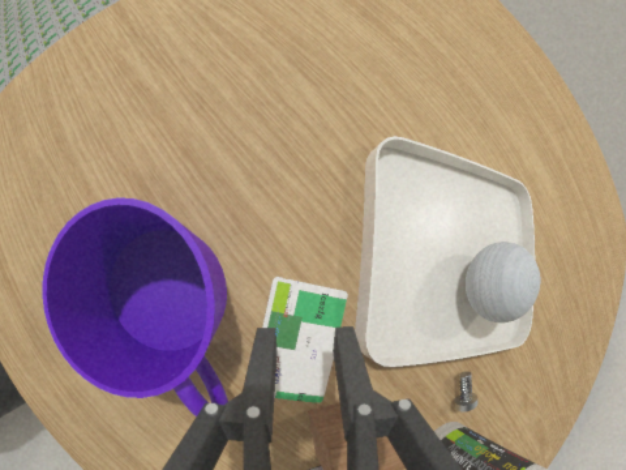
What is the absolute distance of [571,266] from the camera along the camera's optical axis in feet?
0.930

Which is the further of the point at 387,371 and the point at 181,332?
the point at 387,371

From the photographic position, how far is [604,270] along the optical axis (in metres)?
0.329

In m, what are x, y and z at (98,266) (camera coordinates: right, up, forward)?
(-0.130, -0.020, 0.132)

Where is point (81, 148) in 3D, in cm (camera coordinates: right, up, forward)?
(-18.3, 6.9, 15.8)

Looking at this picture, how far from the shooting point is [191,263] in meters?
0.167

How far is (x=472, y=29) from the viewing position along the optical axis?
0.999 ft

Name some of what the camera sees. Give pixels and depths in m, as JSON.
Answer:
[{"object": "bolt", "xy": [466, 397], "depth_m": 0.192}, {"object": "card", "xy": [303, 336], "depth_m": 0.181}, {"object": "mug", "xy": [134, 302], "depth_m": 0.154}, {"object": "tray", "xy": [433, 253], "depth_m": 0.213}, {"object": "ball", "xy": [502, 282], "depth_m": 0.164}]

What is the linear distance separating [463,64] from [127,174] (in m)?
0.389

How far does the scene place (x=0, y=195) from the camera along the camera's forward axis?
130 millimetres

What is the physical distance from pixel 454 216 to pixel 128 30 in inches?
14.26

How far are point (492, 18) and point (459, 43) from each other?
22.0 centimetres

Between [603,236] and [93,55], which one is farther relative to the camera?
[603,236]

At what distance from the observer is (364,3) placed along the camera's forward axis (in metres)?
0.250

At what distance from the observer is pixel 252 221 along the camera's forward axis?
0.606ft

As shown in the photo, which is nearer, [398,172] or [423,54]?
[398,172]

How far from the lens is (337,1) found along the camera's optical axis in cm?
23.9

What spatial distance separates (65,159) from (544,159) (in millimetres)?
553
